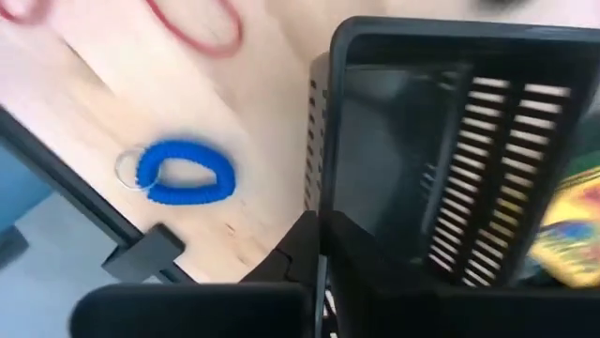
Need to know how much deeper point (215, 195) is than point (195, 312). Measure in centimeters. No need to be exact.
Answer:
Roughly 15cm.
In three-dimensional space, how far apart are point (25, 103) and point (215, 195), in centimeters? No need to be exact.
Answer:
Roughly 12cm.
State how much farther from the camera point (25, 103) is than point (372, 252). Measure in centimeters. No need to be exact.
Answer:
Roughly 9cm.
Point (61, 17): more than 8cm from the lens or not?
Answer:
Yes.
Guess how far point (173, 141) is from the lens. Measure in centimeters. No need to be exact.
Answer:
Roughly 17cm.
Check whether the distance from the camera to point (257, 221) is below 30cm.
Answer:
Yes.
